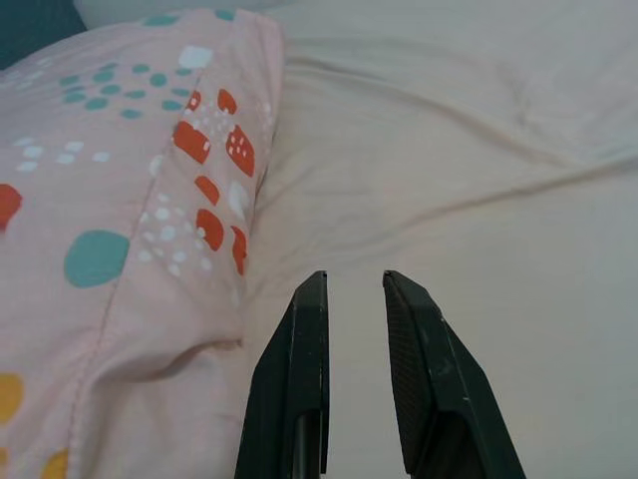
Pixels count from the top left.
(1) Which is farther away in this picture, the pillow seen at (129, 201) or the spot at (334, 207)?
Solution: spot at (334, 207)
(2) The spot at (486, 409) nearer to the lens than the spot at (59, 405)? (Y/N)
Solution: Y
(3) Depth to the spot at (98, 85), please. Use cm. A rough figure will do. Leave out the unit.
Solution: 28
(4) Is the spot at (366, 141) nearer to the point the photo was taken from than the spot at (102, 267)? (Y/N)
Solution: N
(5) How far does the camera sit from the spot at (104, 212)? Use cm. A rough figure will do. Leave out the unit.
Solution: 20
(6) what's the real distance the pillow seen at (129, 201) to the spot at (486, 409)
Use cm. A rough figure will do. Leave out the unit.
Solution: 20
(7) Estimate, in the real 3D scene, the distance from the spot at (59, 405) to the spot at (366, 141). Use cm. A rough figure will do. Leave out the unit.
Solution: 36
